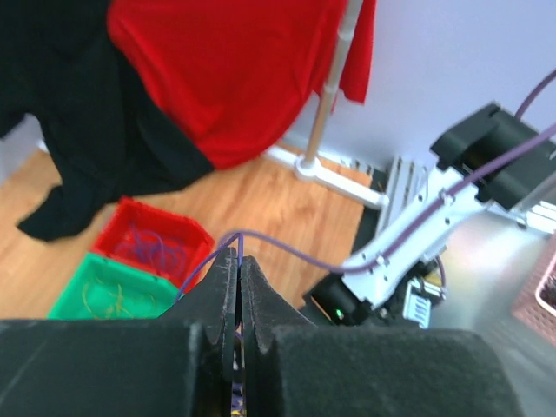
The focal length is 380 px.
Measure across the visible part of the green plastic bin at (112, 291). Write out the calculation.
Real size ≈ 16.6 cm
Edge pixels: (66, 286), (175, 286)
Size in the image = 175 - 66 = 109 px
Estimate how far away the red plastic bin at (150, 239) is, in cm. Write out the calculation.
Real size ≈ 17.6 cm
Edge pixels: (108, 222), (202, 260)
Size in the image = sqrt((202 - 108)^2 + (260 - 222)^2) = 101 px
Depth = focal length * real size / size in the image = 380 * 17.6 / 101 = 66.2 cm
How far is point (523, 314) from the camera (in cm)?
67.7
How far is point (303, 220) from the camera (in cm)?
78.0
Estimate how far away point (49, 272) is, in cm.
66.8
